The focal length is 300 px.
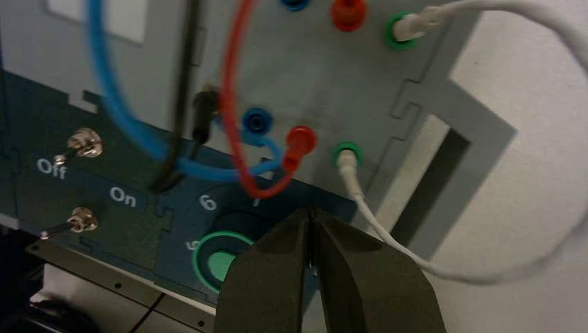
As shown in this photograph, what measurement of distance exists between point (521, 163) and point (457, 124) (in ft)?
0.420

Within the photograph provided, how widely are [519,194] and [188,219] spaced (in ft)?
0.773

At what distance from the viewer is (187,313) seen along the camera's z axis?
0.464 m

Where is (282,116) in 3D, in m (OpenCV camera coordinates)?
(-0.003, -0.024, 0.137)

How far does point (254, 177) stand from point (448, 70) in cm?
9.9

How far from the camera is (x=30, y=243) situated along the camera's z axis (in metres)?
0.463

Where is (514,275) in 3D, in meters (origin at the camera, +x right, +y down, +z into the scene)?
(0.188, 0.090, 0.244)

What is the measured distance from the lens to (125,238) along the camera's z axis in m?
0.184

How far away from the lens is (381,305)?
2.73 inches

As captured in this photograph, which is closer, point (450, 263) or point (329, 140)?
point (329, 140)

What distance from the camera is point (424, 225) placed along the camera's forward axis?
0.479 feet

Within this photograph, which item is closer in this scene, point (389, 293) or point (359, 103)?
point (389, 293)

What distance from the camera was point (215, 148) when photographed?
5.86 inches

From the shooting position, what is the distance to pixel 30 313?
362mm

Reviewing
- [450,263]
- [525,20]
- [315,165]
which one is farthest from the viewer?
[450,263]

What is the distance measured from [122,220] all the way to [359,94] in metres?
0.155

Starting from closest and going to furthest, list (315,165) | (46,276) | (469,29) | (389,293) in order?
(389,293)
(469,29)
(315,165)
(46,276)

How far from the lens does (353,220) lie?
0.151 m

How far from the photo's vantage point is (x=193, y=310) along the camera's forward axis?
0.469 m

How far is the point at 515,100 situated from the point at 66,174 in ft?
0.944

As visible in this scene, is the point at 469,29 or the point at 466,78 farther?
the point at 466,78

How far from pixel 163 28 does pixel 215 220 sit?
0.326 ft

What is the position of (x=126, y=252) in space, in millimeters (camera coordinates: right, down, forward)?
(-105, 54, 188)
